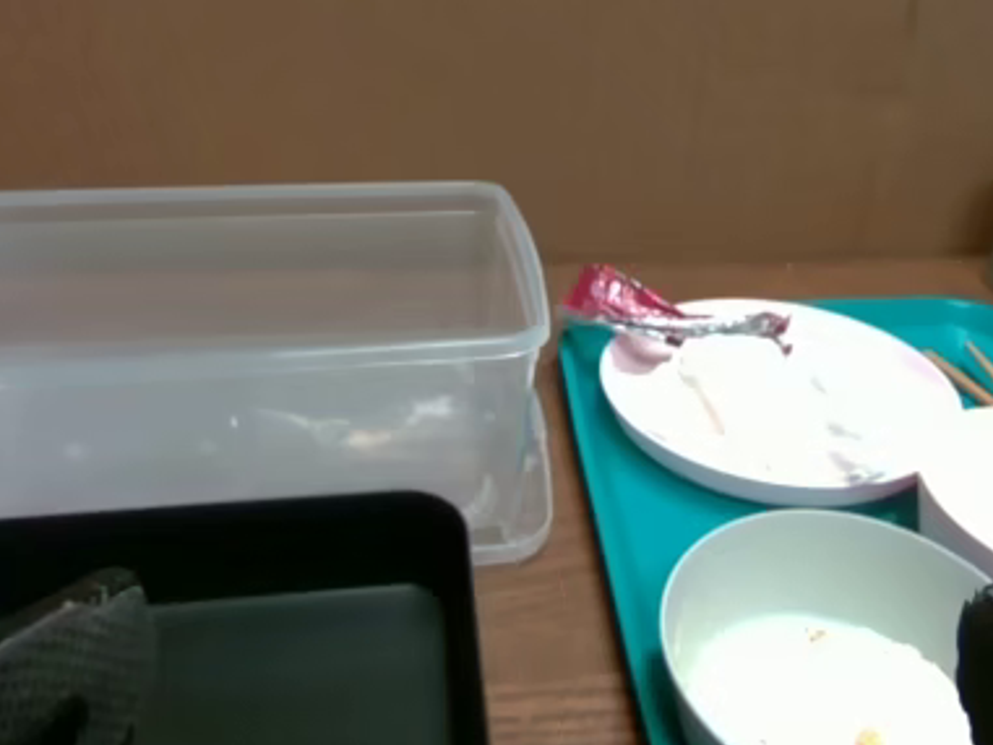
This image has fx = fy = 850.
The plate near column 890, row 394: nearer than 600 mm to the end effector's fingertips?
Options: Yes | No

Yes

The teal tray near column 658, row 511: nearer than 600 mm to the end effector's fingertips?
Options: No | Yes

Yes

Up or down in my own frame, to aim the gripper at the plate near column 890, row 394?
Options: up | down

down

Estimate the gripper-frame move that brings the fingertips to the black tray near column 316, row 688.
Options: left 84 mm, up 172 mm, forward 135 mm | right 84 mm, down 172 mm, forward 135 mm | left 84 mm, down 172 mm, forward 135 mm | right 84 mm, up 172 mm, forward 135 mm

left 84 mm, down 172 mm, forward 135 mm

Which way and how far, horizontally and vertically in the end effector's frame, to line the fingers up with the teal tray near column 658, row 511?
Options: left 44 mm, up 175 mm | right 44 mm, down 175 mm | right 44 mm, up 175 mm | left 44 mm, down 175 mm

right 44 mm, down 175 mm

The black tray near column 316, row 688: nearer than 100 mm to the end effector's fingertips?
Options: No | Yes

No

